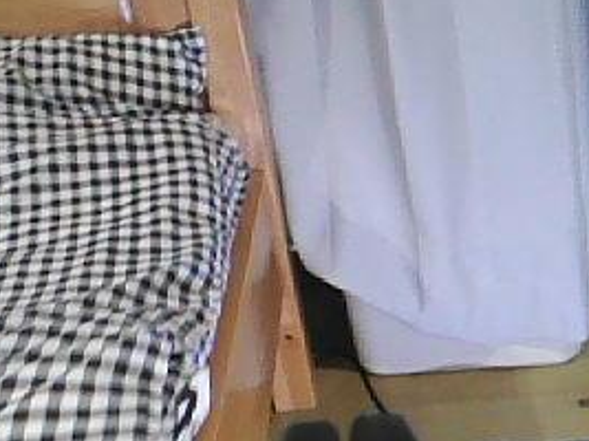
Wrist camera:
When you look at this picture and think about how far things are from the camera, which would you say is nearer, the spot at (526, 382) or the spot at (219, 314)? The spot at (219, 314), by the look of it.
What is the depth value of the spot at (517, 23) in feet? Close to 4.5 feet.
Give the depth of the spot at (265, 113) relative to the camera. Use feet. 4.6 feet from the camera.
